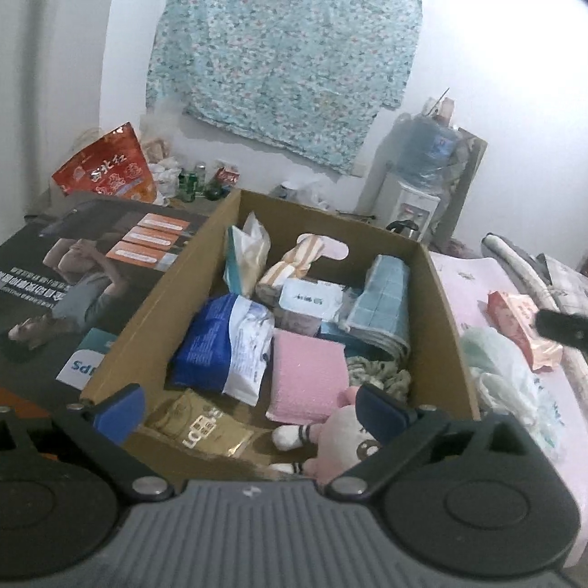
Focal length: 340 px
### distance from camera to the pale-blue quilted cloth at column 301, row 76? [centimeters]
141.4 centimeters or so.

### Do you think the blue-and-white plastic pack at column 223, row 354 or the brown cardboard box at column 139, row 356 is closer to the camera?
Closer: the brown cardboard box

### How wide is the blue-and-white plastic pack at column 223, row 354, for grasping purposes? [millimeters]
86 millimeters, roughly.

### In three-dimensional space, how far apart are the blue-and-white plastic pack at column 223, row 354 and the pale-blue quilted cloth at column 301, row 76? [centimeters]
Roughly 167.5 centimeters in a straight line.

